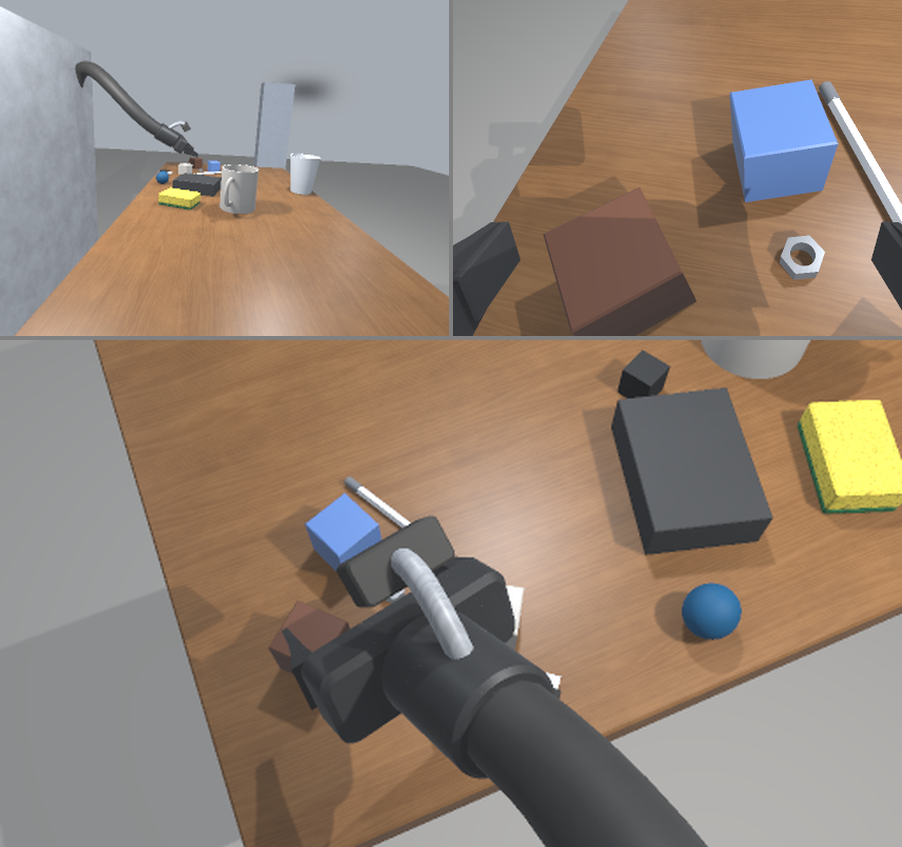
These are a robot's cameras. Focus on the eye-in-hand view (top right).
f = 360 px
Along the viewing direction, how far away is the nut in m? Leave out the unit.
0.155
How far left or right of the fingertips is the block @ (617, 272) in m? Leave out the unit. Positive means left.
0.028
The gripper needs to line up with the pencil; what side-to-side move does that take in m? Leave out the unit. Count left as positive.
-0.080
Lateral offset direction of the nut relative to the TCP: left or right?
right
